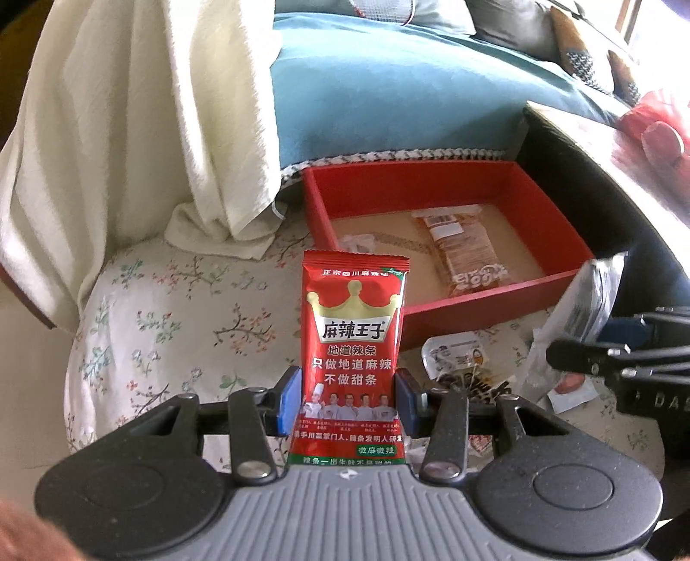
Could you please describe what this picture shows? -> A black gripper holds a red snack packet with Chinese writing above a floral-covered seat, where there are an open red box and some other packets, with a cream cloth draped to the left.
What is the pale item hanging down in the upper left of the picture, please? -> A cream cloth with fringed edges
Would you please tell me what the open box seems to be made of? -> It seems to be made of cardboard.
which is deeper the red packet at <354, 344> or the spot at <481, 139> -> the spot at <481, 139>
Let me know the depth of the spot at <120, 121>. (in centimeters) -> 19.4 centimeters
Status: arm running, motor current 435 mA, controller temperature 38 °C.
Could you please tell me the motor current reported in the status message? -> 435 mA
